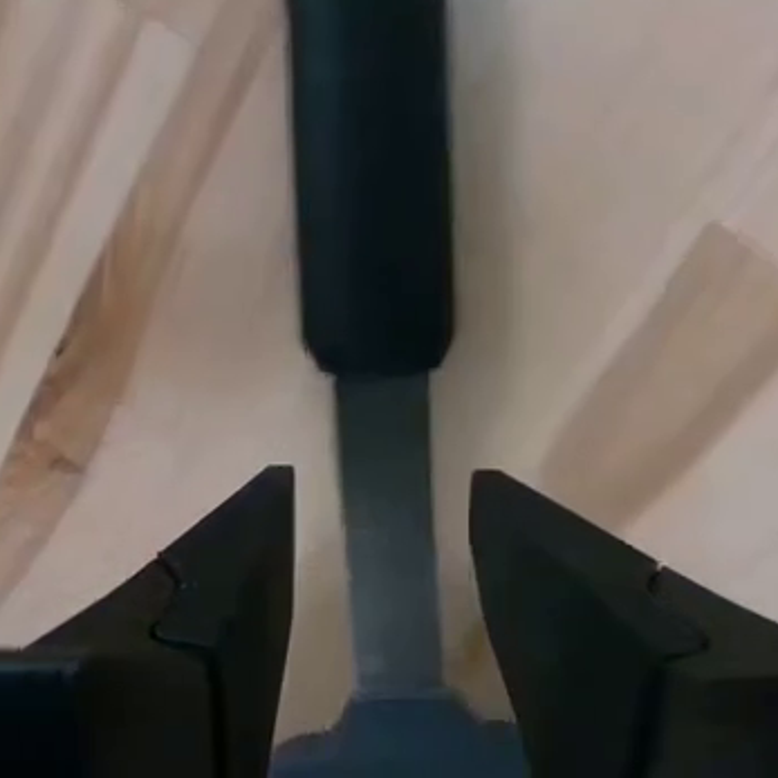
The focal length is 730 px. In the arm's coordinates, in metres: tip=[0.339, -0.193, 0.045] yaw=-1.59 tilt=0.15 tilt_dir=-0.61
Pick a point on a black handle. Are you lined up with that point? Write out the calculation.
Black handle: at (368, 14)
Spot straight below the gripper: (348, 435)
Gap right in the image ~ 0.001 m
Gap up in the image ~ 0.073 m
Image right, in the arm's axes = (cos(yaw), sin(yaw)) = (cos(-1.59), sin(-1.59)) = (-0.019, -1.000)
Image up, in the arm's axes = (-sin(yaw), cos(yaw)) = (1.000, -0.019)
Move = gap right * image right + gap up * image up = 0.001 * (-0.019, -1.000) + 0.073 * (1.000, -0.019) = (0.073, -0.002) m
Target = tip + move = (0.339, -0.193) + (0.073, -0.002) = (0.412, -0.195) m
Distance to move = sqrt(0.073**2 + (-0.002)**2) = 0.073 m
Lined up (within 0.02 m)? 0.073 >= 0.02, so no
